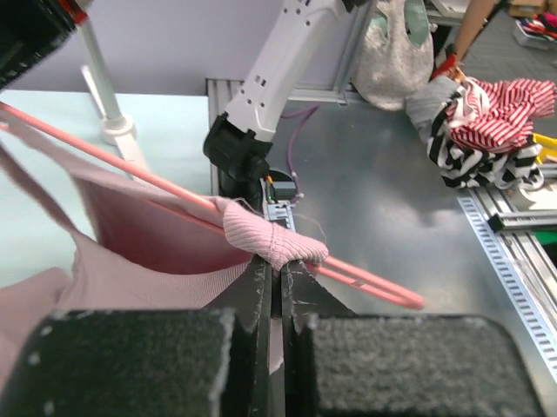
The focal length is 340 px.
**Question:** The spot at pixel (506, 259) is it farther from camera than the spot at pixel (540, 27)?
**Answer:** No

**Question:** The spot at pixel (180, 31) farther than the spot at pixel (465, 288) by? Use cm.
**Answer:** Roughly 11.4 cm

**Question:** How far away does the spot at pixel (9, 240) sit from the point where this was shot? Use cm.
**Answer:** Roughly 47.3 cm

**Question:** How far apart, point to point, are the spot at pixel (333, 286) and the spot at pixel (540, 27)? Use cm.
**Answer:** Roughly 369.8 cm

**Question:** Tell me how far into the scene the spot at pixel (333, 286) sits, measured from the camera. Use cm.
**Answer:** Roughly 50.9 cm

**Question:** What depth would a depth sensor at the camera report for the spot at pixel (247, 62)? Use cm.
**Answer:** Roughly 73.1 cm

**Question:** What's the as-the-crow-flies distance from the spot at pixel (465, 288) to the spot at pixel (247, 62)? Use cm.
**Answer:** Roughly 60.9 cm

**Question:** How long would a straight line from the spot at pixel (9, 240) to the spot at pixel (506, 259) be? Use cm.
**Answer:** Roughly 78.2 cm

